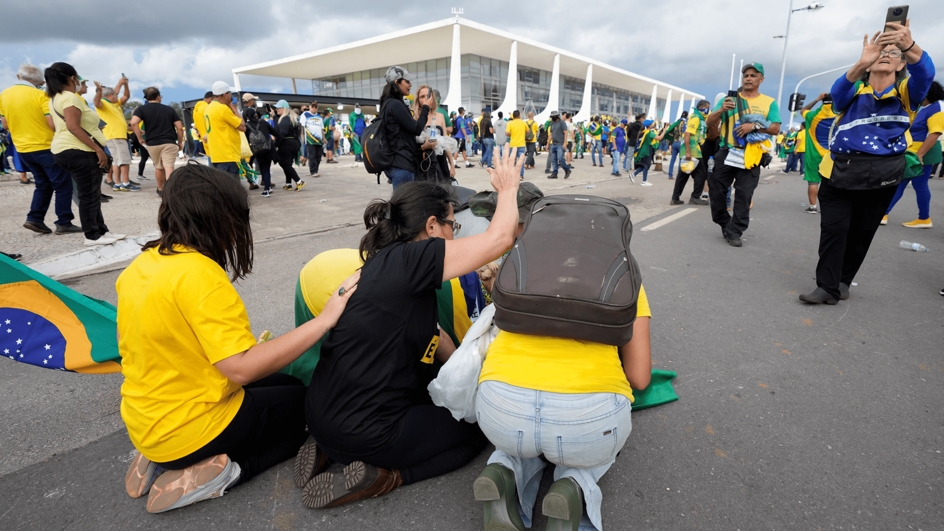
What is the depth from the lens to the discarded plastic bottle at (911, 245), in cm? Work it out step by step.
Edge pixels: (899, 244), (928, 249)
Real size parallel to the image plane: about 33.4 cm
Apparent size = sqrt((928 - 899)^2 + (249 - 244)^2) = 29 px
Focal length: about 470 px
Distance = focal length * real size / apparent size = 470 * 33.4 / 29 = 541.3 cm
